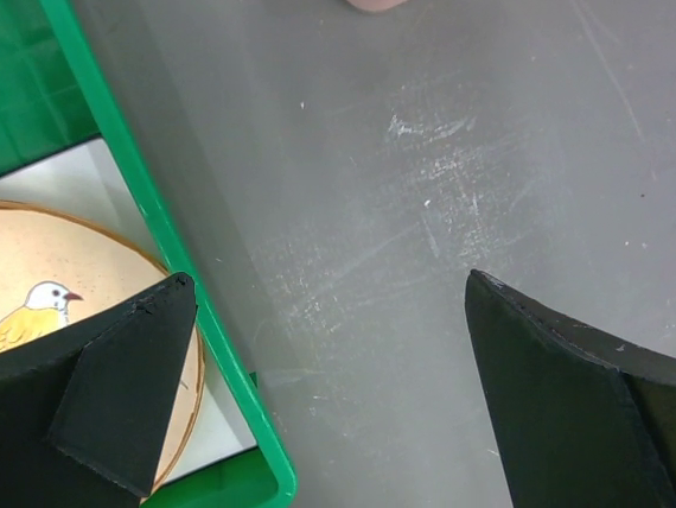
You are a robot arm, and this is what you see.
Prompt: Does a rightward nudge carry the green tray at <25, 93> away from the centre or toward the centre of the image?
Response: toward the centre

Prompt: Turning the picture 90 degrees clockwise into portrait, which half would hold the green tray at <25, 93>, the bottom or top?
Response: top

